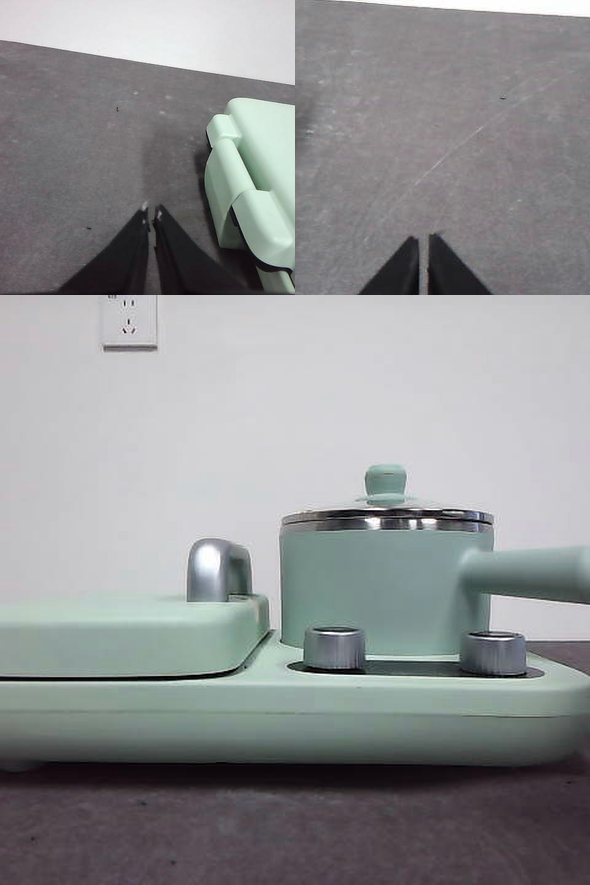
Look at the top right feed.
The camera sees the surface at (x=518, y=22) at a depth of 65.7 centimeters.
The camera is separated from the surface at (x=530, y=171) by 35.1 centimeters.
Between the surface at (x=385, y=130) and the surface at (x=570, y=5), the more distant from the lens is the surface at (x=570, y=5).
